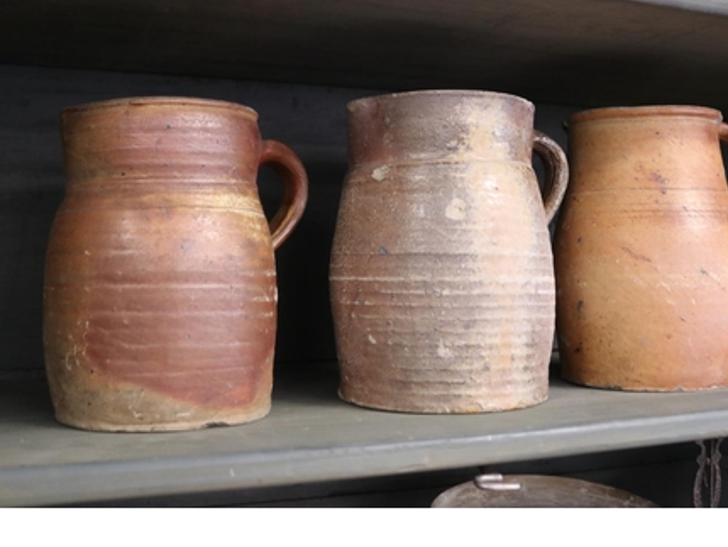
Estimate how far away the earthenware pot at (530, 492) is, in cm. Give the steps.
Opposite edges: (431, 502), (653, 502)
Real size ≈ 31.4 cm
Size in the image = 653 - 431 = 222 px
Focal length ≈ 970 px
Distance = focal length · real size / size in the image = 970 · 31.4 / 222 = 137.2 cm
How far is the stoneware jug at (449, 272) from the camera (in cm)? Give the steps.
Opposite edges: (449, 91), (449, 414)
Real size ≈ 34.3 cm
Size in the image = 414 - 91 = 323 px
Distance = focal length · real size / size in the image = 970 · 34.3 / 323 = 103.0 cm
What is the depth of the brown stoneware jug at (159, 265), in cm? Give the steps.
Opposite edges: (173, 97), (173, 431)
Real size ≈ 32.4 cm
Size in the image = 431 - 97 = 334 px
Distance = focal length · real size / size in the image = 970 · 32.4 / 334 = 94.1 cm
